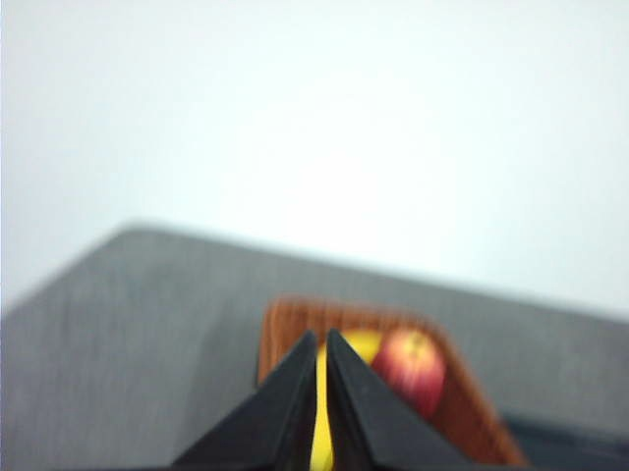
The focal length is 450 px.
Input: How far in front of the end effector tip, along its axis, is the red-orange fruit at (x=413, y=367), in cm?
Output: approx. 22.9cm
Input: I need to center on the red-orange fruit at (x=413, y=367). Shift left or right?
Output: right
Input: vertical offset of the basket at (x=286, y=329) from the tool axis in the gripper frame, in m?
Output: down by 0.185m
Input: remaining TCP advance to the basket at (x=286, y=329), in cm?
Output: approx. 30.0cm
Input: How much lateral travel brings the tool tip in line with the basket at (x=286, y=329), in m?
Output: left by 0.038m
